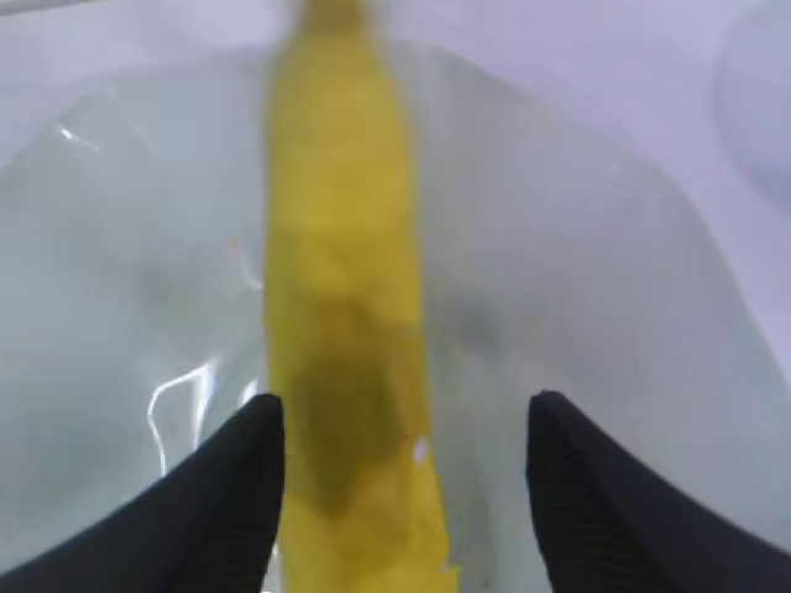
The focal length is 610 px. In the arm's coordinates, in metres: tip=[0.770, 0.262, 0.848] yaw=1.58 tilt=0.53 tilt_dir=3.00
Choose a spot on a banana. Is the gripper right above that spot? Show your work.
Banana: pixel (347, 310)
Going straight down, the gripper lands at: (385, 412)
Error right in the image ~ -0.012 m
Error up in the image ~ 0.029 m
Image right, in the arm's axes = (cos(yaw), sin(yaw)) = (cos(1.58), sin(1.58)) = (-0.009, 1.000)
Image up, in the arm's axes = (-sin(yaw), cos(yaw)) = (-1.000, -0.009)
Move = error right * image right + error up * image up = -0.012 * (-0.009, 1.000) + 0.029 * (-1.000, -0.009) = (-0.029, -0.012) m
Target = tip + move = (0.770, 0.262) + (-0.029, -0.012) = (0.741, 0.250) m
Distance to move = sqrt((-0.029)**2 + (-0.012)**2) = 0.031 m
Lined up (within 0.02 m)? 0.031 >= 0.02, so no
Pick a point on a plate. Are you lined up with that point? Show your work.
Plate: pixel (581, 310)
Going straight down, the gripper lands at: (385, 412)
Error right in the image ~ 0.066 m
Error up in the image ~ 0.033 m
Image right, in the arm's axes = (cos(yaw), sin(yaw)) = (cos(1.58), sin(1.58)) = (-0.009, 1.000)
Image up, in the arm's axes = (-sin(yaw), cos(yaw)) = (-1.000, -0.009)
Move = error right * image right + error up * image up = 0.066 * (-0.009, 1.000) + 0.033 * (-1.000, -0.009) = (-0.034, 0.066) m
Target = tip + move = (0.770, 0.262) + (-0.034, 0.066) = (0.736, 0.328) m
Distance to move = sqrt((-0.034)**2 + 0.066**2) = 0.074 m
Lined up (within 0.02 m)? 0.074 >= 0.02, so no
